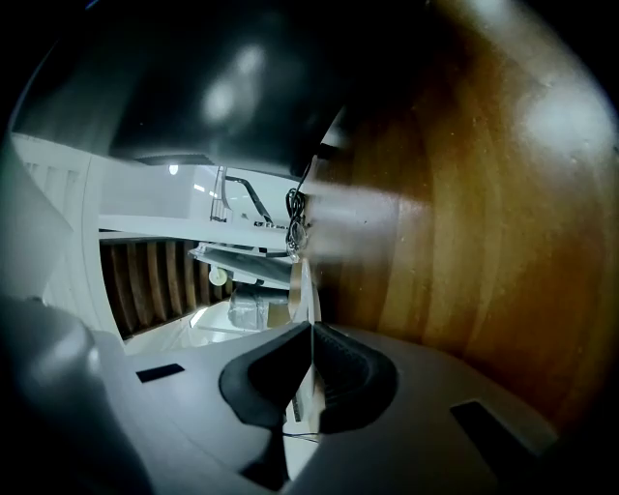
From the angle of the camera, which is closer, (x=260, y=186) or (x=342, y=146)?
(x=342, y=146)

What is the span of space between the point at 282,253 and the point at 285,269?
0.35 m

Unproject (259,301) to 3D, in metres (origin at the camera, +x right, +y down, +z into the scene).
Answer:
(-0.767, 0.756, 2.044)

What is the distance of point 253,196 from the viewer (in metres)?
1.23

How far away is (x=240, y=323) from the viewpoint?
199.0cm

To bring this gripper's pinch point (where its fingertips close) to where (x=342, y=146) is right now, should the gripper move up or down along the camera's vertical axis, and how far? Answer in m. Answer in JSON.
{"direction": "up", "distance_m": 0.176}

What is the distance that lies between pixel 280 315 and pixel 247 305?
2.048 ft

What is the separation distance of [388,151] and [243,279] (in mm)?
2098

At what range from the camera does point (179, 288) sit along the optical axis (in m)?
2.01

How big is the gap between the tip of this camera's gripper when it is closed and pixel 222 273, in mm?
1066

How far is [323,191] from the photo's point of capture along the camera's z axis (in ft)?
0.70

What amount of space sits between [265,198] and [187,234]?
0.73 metres

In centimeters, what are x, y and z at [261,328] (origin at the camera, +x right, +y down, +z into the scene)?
(-76.3, 119.7, 203.0)

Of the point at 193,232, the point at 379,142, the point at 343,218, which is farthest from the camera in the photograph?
the point at 193,232

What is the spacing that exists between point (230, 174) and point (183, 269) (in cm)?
214.4

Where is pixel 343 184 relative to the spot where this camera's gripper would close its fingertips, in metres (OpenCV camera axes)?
(0.041, -0.123, 0.039)

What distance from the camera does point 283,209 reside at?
1342mm

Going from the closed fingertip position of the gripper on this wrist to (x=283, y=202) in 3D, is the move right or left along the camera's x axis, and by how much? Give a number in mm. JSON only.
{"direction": "left", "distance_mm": 244}

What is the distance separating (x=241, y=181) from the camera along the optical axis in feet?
3.77

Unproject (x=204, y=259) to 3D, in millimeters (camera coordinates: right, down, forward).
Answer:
(-715, 62, 853)

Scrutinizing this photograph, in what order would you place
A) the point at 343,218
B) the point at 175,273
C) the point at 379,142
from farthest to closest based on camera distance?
the point at 175,273, the point at 343,218, the point at 379,142

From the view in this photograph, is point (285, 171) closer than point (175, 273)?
Yes

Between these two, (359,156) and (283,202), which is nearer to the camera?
(359,156)

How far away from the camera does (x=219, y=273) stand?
0.95 m

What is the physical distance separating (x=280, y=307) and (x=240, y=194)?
4.574 feet

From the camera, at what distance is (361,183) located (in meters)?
0.11

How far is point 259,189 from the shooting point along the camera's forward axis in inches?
47.07
